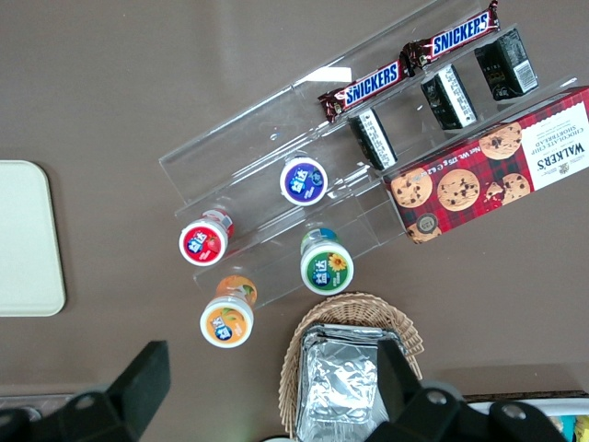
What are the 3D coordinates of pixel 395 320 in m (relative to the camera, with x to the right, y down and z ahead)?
(0.154, 0.166, 0.592)

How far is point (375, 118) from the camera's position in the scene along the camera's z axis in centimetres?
41.2

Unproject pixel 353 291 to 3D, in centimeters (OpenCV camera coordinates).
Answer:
(9.0, 12.2, 61.1)

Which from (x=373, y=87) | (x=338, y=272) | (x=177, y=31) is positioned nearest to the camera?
(x=338, y=272)

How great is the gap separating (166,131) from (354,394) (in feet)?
1.63

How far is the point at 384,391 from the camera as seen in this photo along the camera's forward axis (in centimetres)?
13.0

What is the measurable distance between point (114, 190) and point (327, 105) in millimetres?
357

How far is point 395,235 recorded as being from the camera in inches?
22.40

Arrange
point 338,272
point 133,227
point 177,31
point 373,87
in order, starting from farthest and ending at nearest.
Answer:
point 133,227 > point 177,31 > point 373,87 > point 338,272

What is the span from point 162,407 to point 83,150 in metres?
0.48

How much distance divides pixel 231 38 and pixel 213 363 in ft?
1.72

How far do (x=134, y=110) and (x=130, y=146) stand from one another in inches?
2.12

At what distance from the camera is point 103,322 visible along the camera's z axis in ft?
2.04

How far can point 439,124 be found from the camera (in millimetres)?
508

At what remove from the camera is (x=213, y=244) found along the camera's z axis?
0.42m

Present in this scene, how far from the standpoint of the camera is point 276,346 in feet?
2.07

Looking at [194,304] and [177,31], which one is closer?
[177,31]

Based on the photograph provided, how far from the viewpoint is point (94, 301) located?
612 millimetres

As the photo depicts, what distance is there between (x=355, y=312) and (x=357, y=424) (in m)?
0.17

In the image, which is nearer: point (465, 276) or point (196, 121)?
point (196, 121)

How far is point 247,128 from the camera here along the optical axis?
55.1 centimetres

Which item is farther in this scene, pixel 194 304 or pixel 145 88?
pixel 194 304

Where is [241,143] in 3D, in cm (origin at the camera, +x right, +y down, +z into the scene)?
(-8.9, -11.4, 55.5)
